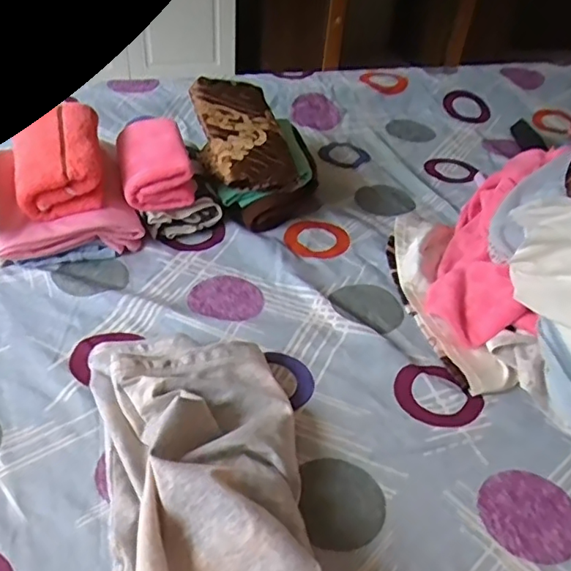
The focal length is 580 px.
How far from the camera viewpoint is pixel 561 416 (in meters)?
0.602

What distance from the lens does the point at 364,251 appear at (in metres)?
0.814

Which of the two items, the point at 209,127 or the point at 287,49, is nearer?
the point at 209,127

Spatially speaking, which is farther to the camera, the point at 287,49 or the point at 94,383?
the point at 287,49

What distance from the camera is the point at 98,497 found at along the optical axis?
528mm

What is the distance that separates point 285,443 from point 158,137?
47.5cm

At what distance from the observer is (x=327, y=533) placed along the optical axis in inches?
20.61

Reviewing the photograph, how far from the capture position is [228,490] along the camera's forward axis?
0.476 metres

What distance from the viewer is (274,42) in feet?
5.913

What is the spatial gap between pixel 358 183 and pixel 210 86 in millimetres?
279

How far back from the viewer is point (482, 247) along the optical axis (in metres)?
0.767

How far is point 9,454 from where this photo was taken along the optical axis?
1.828ft

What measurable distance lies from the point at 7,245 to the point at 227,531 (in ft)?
1.522

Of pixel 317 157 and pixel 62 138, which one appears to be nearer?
pixel 62 138

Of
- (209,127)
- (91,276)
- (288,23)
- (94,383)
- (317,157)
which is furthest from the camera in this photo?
(288,23)

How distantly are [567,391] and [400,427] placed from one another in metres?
0.175

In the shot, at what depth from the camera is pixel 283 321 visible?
0.712m

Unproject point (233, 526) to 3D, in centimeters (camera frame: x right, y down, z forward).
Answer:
(-4.1, 19.1, 45.8)

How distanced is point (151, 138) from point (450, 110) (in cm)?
60.1

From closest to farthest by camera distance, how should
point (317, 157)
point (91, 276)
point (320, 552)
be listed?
point (320, 552) < point (91, 276) < point (317, 157)

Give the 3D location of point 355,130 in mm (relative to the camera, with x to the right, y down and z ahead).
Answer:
(130, -288, 1074)

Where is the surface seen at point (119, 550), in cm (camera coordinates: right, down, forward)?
(-13.7, 21.9, 47.8)

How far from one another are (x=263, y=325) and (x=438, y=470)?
0.254 meters
